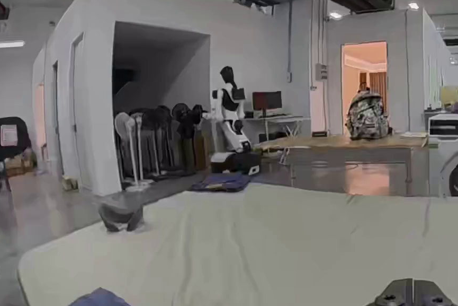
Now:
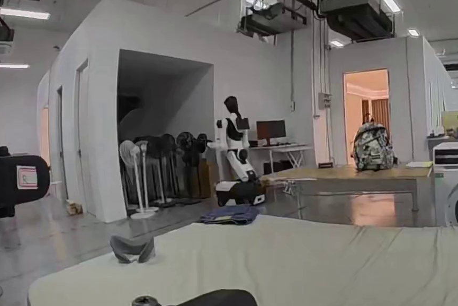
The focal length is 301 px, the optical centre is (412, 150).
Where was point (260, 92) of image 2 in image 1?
[257, 63]
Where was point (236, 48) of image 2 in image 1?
[234, 19]
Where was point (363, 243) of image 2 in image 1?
[354, 210]
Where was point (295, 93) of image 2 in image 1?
[292, 64]
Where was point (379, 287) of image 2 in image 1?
[367, 254]
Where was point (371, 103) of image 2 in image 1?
[369, 76]
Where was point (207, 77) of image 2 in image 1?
[203, 48]
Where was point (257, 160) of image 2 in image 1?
[252, 131]
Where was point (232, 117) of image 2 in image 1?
[227, 87]
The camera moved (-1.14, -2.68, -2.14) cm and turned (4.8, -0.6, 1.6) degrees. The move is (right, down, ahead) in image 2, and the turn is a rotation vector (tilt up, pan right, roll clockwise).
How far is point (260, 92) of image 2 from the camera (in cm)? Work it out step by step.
In image 1: (257, 63)
Lens distortion: too large to triangulate
Estimated depth ≈ 580.9 cm
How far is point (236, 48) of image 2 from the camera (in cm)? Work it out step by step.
In image 1: (234, 19)
Lens distortion: too large to triangulate
Estimated depth ≈ 518.3 cm
